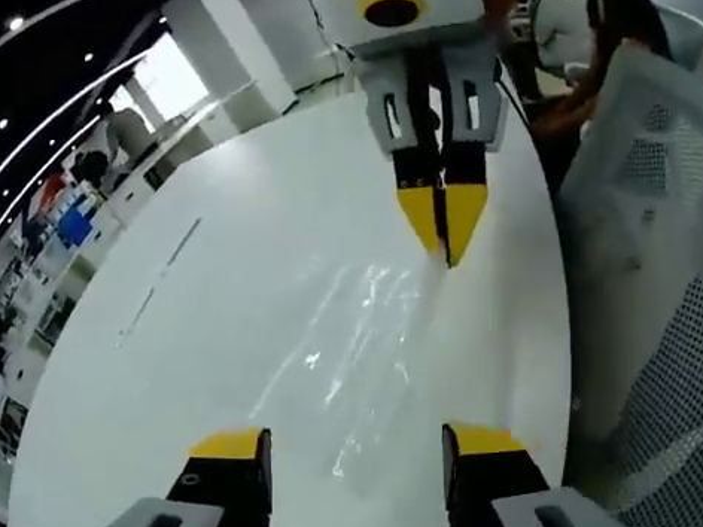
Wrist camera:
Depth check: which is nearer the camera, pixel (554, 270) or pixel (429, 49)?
pixel (429, 49)
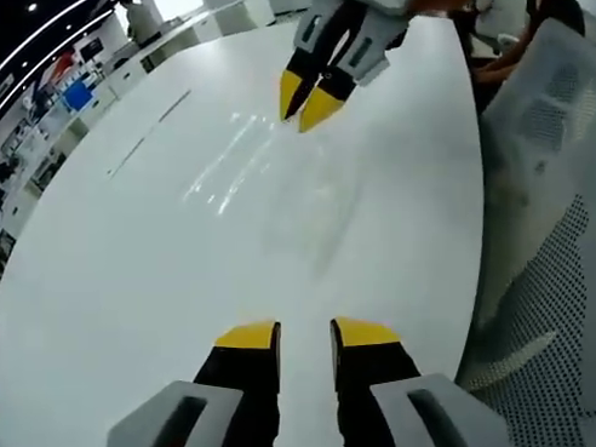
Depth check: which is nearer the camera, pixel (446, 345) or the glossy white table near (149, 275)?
pixel (446, 345)
